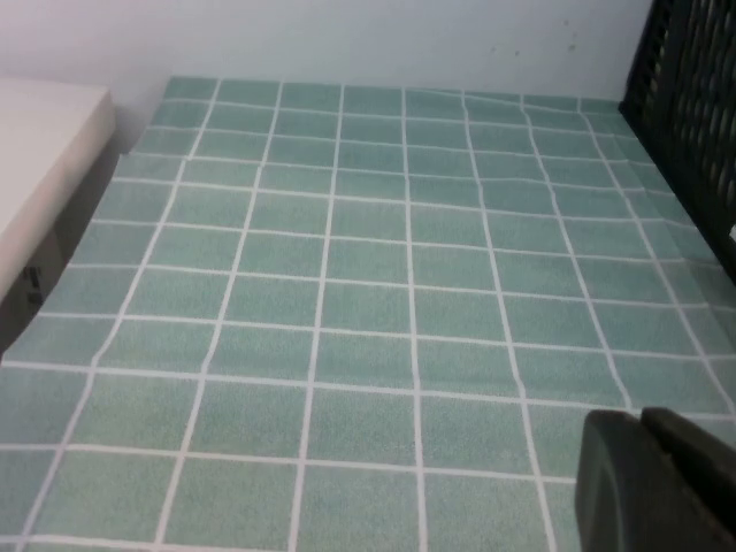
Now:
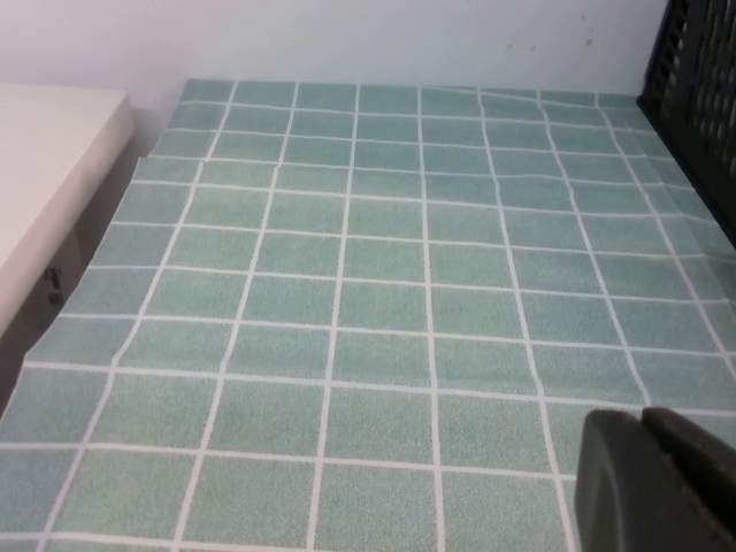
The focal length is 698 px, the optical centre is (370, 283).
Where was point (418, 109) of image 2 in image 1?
[402, 111]
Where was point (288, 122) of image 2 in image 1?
[271, 121]
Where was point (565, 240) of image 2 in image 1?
[547, 244]
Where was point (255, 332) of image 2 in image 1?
[238, 333]
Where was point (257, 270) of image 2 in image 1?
[239, 271]
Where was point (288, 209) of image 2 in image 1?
[271, 210]
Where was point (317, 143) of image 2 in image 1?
[301, 143]
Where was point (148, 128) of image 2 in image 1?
[130, 125]
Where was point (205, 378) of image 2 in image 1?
[186, 379]
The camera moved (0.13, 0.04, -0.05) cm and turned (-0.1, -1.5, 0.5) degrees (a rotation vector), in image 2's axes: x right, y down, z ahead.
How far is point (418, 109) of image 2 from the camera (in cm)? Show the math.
Same point in image 1: (402, 111)
Lens distortion: small
With the camera's turn undone = (402, 111) rotated by (0.1, 1.5, -0.5) degrees = (419, 109)
Shift in x = 419 − 418 = 1 px, too small to triangulate
Estimated depth ≈ 54.3 cm
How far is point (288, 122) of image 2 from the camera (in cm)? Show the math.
Same point in image 1: (271, 121)
Lens distortion: small
With the camera's turn undone = (271, 121) rotated by (0.1, 1.5, -0.5) degrees = (288, 121)
Shift in y = 121 − 122 = -1 px, too small to triangulate
Estimated depth ≈ 52.1 cm
